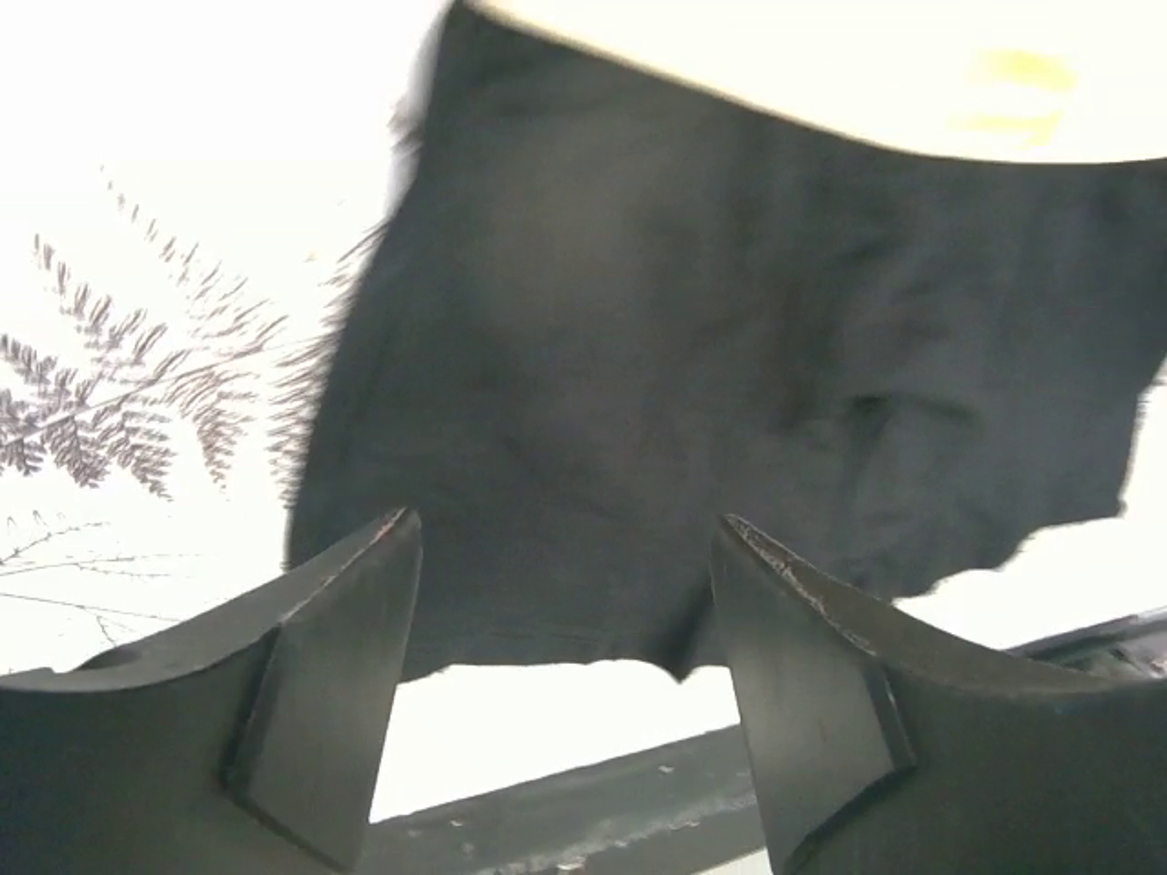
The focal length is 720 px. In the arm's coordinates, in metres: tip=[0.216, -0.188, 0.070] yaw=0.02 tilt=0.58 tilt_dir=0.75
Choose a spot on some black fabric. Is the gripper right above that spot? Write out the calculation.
Black fabric: at (653, 308)
Where the gripper would land: (486, 435)
Error right in the image ≈ 0.047 m
Error up in the image ≈ 0.028 m
Image right, in the arm's axes = (cos(yaw), sin(yaw)) = (cos(0.02), sin(0.02)) = (1.000, 0.020)
Image up, in the arm's axes = (-sin(yaw), cos(yaw)) = (-0.020, 1.000)
Move = error right · image right + error up · image up = 0.047 · (1.000, 0.020) + 0.028 · (-0.020, 1.000) = (0.046, 0.029) m
New position = tip + move = (0.216, -0.188) + (0.046, 0.029) = (0.262, -0.159) m
Length of the move = √(0.046² + 0.029²) = 0.054 m
Lined up (within 0.02 m)? 0.054 ≥ 0.02, so no
